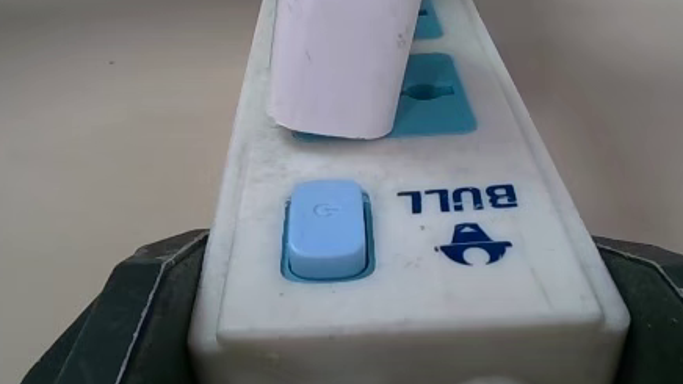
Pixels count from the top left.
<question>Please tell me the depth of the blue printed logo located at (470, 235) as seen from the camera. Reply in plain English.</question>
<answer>I'd estimate 0.088 m.</answer>
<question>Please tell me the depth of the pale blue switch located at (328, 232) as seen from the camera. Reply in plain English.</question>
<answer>I'd estimate 0.085 m.</answer>
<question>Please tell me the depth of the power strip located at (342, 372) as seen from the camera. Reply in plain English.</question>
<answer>I'd estimate 0.079 m.</answer>
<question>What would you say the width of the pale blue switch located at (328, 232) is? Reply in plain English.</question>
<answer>That'd be about 0.011 m.</answer>
